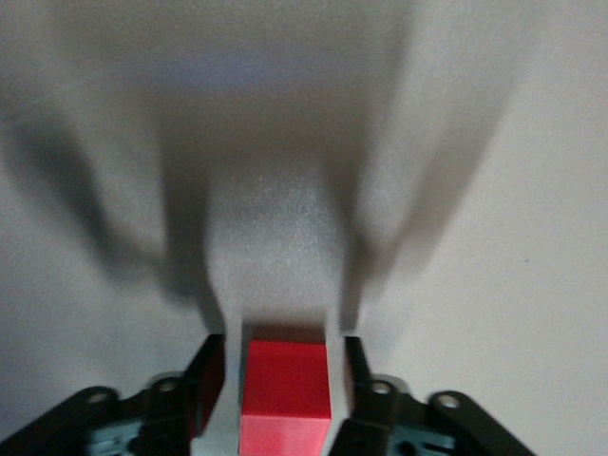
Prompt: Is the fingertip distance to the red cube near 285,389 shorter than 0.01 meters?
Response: nope

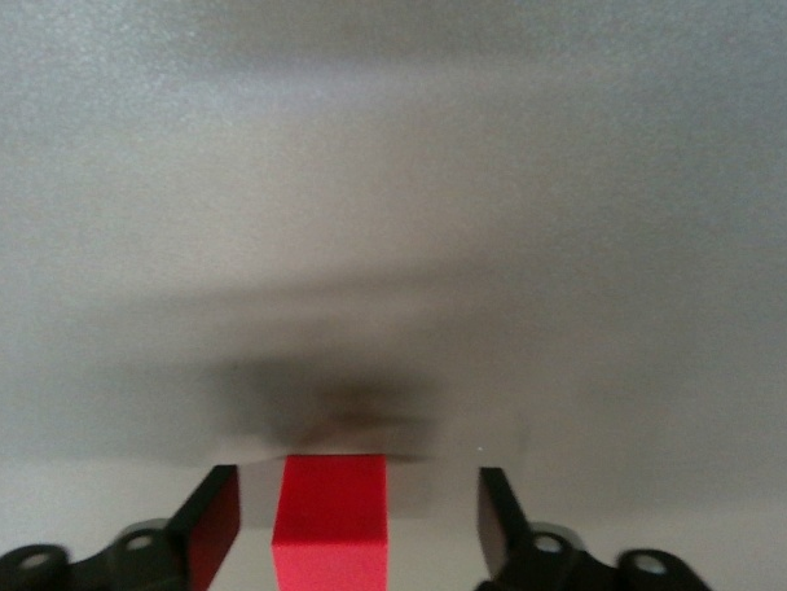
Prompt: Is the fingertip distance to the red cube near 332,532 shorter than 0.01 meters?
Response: nope

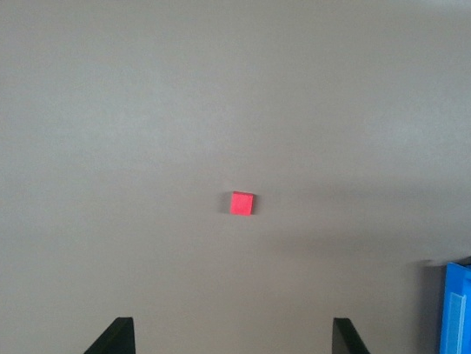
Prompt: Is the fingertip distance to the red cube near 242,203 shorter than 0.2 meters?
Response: nope

